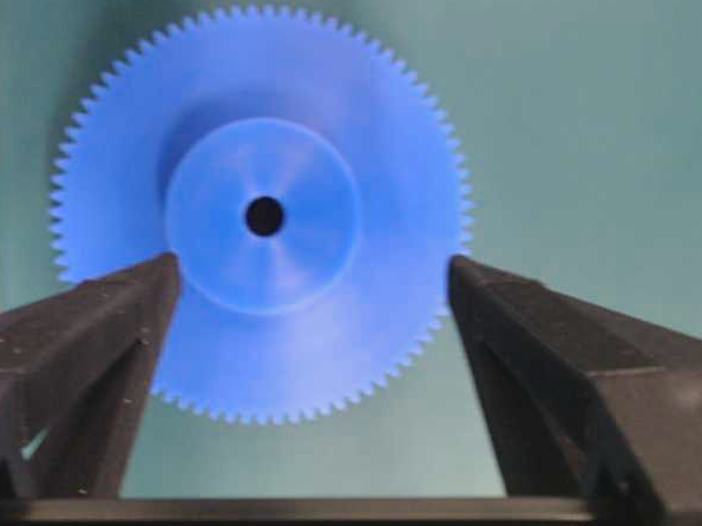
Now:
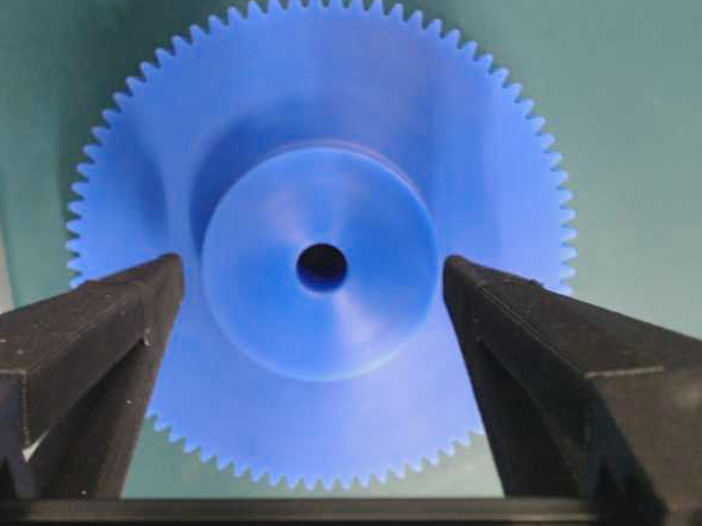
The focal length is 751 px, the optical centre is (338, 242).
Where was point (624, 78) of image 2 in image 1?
[509, 91]
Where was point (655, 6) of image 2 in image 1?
[531, 38]
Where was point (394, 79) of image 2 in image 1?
[328, 76]
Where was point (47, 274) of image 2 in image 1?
[30, 226]
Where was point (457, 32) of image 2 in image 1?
[377, 43]
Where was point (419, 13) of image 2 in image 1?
[349, 28]
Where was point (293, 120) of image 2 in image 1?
[246, 102]
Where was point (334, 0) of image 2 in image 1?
[283, 13]
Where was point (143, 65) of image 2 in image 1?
[129, 53]
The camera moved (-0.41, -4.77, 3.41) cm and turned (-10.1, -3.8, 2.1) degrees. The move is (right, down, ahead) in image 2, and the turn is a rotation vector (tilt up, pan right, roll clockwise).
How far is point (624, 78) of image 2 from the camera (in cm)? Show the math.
Match in image 1: (509, 91)
Lens distortion: small
Corrected for the turn = (509, 91) rotated by (10.1, 3.8, -2.1) degrees = (565, -65)
Disparity in y = -65 - 78 = -143 px
Pixels from centre = -65 - 242 = -307 px
Depth = (focal length * move down - pixels from centre * move ahead) / disparity = (751 * (-4.77) - (-307) * 3.41) / (-143) = (-3582.27 - (-1046.87)) / (-143) = -2535.4 / (-143) = 17.7 cm
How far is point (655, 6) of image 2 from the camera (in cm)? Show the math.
Match in image 1: (531, 38)
Lens distortion: small
Corrected for the turn = (531, 38) rotated by (10.1, 3.8, -2.1) degrees = (590, -128)
Disparity in y = -128 - 6 = -134 px
Pixels from centre = -128 - 242 = -370 px
Depth = (focal length * move down - pixels from centre * move ahead) / disparity = (751 * (-4.77) - (-370) * 3.41) / (-134) = (-3582.27 - (-1261.7)) / (-134) = -2320.57 / (-134) = 17.3 cm
